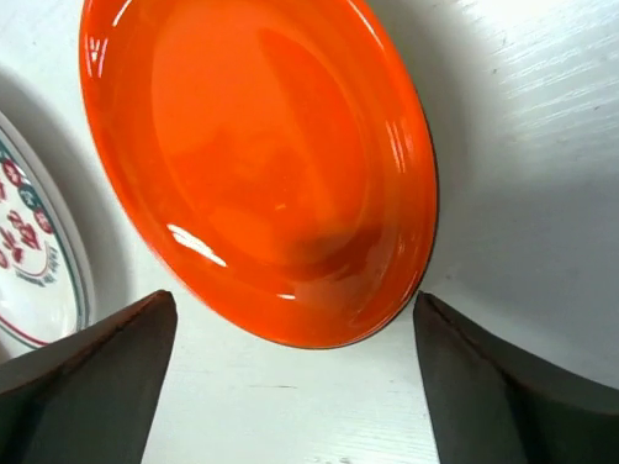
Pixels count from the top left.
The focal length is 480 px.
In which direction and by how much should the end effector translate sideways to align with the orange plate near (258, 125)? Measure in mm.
Just about 15 mm to the left.

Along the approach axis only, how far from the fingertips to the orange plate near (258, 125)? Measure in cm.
Approximately 6.4 cm.

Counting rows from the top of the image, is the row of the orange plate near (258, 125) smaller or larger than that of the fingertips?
The row number is smaller for the orange plate near (258, 125).

